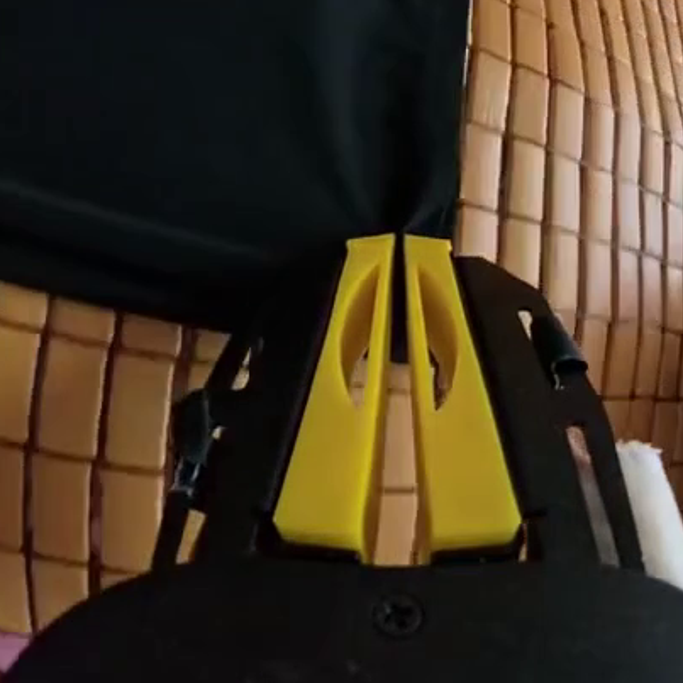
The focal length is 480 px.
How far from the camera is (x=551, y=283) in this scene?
21.1 cm

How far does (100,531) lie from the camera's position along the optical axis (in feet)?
0.52

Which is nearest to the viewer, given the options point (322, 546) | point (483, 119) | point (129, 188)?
point (322, 546)

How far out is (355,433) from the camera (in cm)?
7.6

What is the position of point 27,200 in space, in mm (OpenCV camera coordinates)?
(-110, -43, 142)

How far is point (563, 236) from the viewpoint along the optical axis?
0.699 feet

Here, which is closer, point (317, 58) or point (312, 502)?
point (312, 502)

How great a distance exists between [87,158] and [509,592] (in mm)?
171

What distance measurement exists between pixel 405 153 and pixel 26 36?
0.522 feet

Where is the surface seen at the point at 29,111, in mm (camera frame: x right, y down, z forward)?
(-116, -76, 139)

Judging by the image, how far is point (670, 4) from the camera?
25.1 centimetres

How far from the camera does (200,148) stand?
6.16 inches

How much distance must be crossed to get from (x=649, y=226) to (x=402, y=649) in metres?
0.27

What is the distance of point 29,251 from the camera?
0.15 meters

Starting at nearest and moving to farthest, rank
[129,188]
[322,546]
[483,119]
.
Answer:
1. [322,546]
2. [129,188]
3. [483,119]

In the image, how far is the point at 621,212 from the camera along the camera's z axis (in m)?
0.23

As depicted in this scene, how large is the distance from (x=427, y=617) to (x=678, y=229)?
0.29 meters

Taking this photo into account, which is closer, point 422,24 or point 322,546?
point 322,546

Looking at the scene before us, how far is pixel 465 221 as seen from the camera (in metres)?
0.20

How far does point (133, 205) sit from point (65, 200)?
0.081 ft

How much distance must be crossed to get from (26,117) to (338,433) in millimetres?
158

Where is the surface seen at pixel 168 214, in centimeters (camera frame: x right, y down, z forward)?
(-6.1, -4.2, 15.6)

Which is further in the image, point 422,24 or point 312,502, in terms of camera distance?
point 422,24
